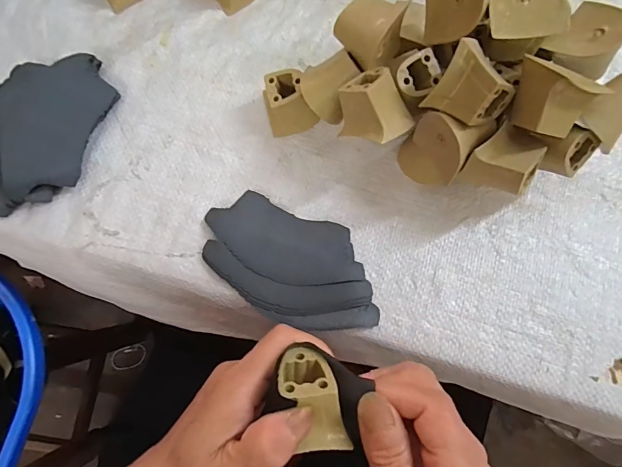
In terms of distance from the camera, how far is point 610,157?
31.7 cm

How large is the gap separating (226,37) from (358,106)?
0.547ft

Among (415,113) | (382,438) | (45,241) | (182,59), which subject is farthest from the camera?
(182,59)

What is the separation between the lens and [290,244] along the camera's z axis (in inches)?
11.64

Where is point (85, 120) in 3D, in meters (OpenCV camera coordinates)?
(-0.177, -0.089, 0.312)

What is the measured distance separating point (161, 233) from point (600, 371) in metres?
0.34

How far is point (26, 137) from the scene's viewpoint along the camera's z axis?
0.979 feet

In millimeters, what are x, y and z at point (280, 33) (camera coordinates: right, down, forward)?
(-27, -175, 350)

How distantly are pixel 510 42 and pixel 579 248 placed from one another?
0.16 m

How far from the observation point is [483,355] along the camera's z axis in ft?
0.95

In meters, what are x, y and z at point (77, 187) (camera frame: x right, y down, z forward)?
(-0.181, -0.036, 0.310)

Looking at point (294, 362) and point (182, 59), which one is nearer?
point (294, 362)

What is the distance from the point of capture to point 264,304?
0.957 feet

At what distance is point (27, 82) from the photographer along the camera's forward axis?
31.9 centimetres

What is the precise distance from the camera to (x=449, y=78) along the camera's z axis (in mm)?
238

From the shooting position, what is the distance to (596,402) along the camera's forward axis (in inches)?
11.14

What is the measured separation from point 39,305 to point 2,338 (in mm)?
591

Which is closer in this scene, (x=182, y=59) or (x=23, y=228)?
(x=23, y=228)

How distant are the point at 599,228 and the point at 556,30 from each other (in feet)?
0.51

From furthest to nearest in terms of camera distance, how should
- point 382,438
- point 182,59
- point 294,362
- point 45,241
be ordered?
point 182,59 > point 45,241 > point 294,362 > point 382,438

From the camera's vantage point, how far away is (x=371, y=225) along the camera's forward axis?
1.020ft

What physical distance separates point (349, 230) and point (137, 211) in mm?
164

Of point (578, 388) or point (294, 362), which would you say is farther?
point (578, 388)
